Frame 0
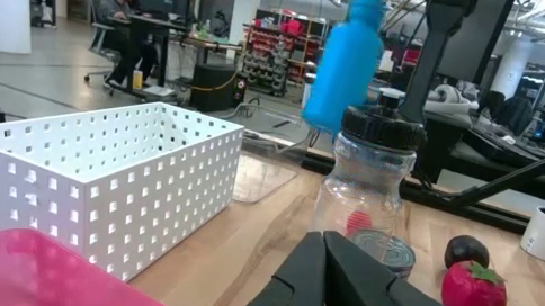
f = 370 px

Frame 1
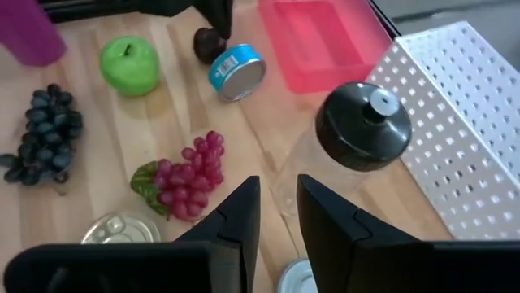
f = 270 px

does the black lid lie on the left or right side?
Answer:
Right.
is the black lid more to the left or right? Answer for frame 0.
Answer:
Right.
